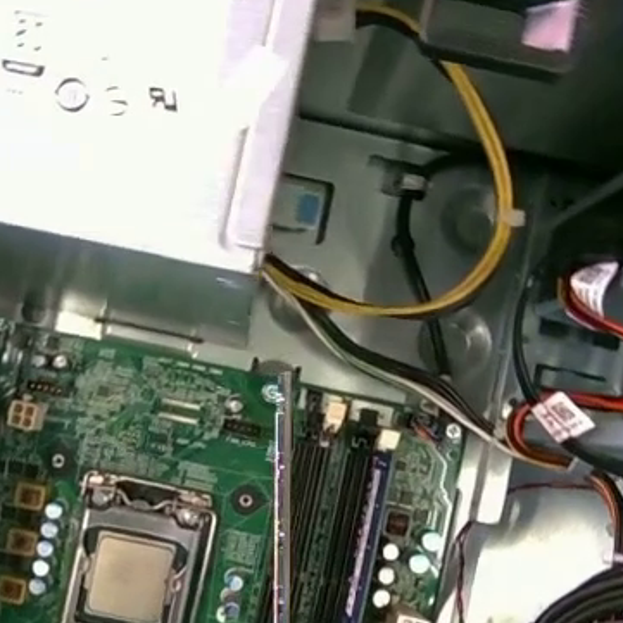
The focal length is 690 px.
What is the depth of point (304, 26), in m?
0.129
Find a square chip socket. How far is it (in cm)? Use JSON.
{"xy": [147, 534], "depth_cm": 26.4}
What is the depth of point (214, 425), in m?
0.270
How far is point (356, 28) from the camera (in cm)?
20.0
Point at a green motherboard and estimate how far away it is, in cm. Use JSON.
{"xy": [59, 490], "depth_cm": 26.9}
